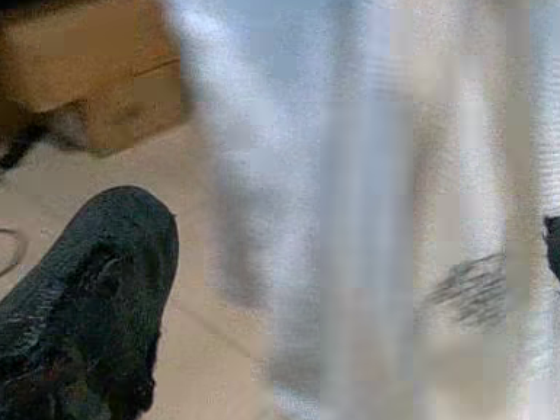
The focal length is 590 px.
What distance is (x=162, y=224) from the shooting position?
0.309 feet

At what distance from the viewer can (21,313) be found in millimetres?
68

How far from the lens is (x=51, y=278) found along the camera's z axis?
0.074 m

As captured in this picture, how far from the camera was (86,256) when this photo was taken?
0.256 ft

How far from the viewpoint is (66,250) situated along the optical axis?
0.079m

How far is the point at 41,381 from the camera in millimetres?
66

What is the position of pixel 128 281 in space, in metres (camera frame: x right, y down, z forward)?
(-0.020, 0.010, 0.082)

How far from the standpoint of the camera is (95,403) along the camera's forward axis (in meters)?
0.074

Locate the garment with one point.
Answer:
(335, 115)

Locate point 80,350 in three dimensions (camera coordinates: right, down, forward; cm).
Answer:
(-2.3, 1.6, 7.1)

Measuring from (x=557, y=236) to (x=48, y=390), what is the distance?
7.7 centimetres

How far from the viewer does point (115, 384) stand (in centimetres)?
7.8
